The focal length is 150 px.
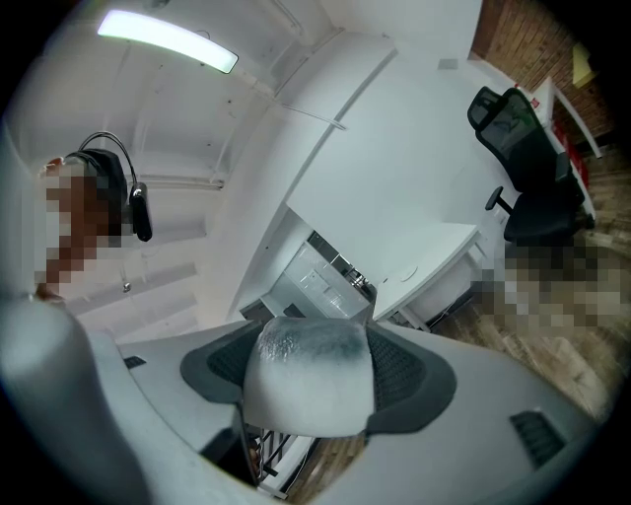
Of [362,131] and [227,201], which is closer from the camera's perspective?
[362,131]

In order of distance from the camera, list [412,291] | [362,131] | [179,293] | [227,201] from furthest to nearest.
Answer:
[179,293] → [227,201] → [362,131] → [412,291]

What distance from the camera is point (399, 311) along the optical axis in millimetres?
1385

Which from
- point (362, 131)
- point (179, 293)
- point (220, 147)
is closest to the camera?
point (362, 131)

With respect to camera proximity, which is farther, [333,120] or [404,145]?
[333,120]

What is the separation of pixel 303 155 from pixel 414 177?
1202 mm

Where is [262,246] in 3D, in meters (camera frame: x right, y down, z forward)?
(-0.821, -0.055, 2.274)

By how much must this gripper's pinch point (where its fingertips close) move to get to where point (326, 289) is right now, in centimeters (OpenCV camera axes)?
(37.7, 117.2, 434.8)

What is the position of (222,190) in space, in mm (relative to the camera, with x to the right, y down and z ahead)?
(-1680, -1069, 2351)

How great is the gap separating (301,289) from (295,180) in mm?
3862

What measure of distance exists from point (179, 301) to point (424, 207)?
6487 mm

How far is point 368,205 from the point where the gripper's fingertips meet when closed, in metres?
1.480

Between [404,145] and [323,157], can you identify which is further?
[323,157]

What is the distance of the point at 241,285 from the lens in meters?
2.700

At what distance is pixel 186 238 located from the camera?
256.3cm

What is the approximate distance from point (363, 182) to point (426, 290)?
4.090 ft

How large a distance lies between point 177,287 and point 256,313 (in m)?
2.709

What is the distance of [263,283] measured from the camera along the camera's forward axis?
205.91 inches

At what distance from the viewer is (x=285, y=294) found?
523.1 cm

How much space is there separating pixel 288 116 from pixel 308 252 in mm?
3449

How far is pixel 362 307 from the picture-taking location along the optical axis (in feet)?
13.254

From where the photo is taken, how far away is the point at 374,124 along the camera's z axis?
117.6 centimetres

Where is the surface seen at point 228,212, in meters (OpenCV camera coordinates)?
(-1.530, -0.655, 2.378)

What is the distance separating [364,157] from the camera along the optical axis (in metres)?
1.308

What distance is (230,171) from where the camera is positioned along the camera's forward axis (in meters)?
2.144

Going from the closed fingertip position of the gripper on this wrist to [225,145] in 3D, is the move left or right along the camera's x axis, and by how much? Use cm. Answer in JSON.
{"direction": "left", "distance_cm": 122.4}

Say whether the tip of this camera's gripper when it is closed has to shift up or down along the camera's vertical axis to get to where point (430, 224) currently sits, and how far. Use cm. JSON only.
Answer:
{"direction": "up", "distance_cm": 28.4}
